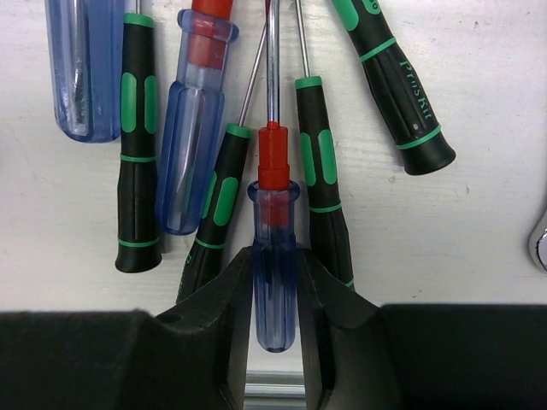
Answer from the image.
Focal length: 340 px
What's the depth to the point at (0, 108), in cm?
13.2 centimeters

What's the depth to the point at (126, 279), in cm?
15.8 centimeters

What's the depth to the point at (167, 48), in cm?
12.3 centimeters

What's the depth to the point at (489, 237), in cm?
14.8 centimeters

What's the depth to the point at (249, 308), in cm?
13.5 centimeters

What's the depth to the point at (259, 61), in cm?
12.4 centimeters

